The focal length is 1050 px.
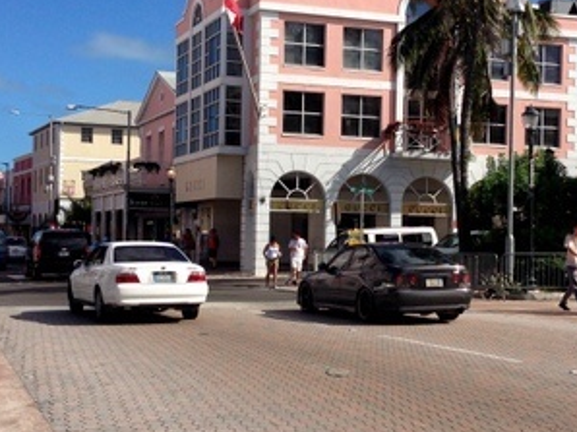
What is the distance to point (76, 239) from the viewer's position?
38922 millimetres

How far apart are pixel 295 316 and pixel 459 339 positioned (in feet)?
18.2

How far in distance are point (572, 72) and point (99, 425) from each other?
4109 centimetres

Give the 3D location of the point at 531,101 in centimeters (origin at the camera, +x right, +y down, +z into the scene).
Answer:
(1059, -498, 4533)

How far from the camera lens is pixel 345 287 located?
64.4ft

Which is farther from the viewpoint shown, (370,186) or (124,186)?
(124,186)

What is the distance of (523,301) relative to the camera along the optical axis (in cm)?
2509

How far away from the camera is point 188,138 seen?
164 feet

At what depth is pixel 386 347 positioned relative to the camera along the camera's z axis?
1461 centimetres

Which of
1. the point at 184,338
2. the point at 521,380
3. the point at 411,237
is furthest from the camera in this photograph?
the point at 411,237

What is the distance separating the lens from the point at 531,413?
920cm

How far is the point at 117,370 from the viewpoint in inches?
478

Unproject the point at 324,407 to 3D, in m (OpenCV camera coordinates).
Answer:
(0.33, 1.74, 9.54)

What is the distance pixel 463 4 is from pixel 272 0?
14073mm

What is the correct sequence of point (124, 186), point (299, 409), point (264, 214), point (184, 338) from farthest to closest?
1. point (124, 186)
2. point (264, 214)
3. point (184, 338)
4. point (299, 409)

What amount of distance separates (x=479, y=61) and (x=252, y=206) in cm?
1532

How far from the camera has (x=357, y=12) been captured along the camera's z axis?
142 feet

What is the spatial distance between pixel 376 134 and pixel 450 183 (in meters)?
3.88

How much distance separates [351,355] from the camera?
13.7 metres

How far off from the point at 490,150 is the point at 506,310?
80.2 ft

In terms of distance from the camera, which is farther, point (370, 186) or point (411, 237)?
point (370, 186)

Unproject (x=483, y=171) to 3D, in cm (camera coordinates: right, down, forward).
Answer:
(835, -191, 4471)

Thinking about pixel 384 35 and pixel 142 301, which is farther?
pixel 384 35
